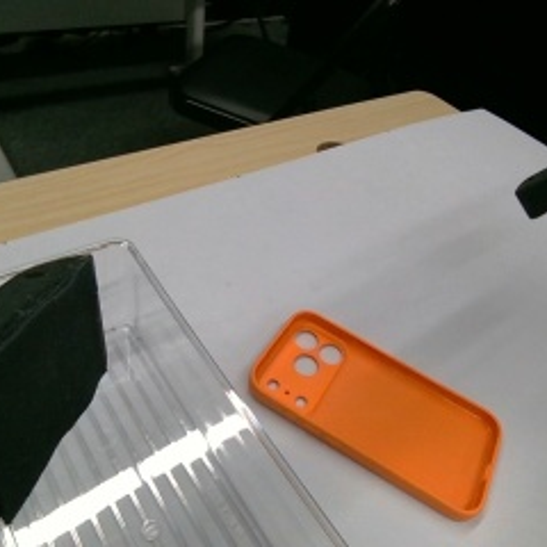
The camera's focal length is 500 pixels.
Give an estimate of the overall length of the orange soft-plastic phone case seen at (x=399, y=425). Give it in centimetres.
15.6 centimetres

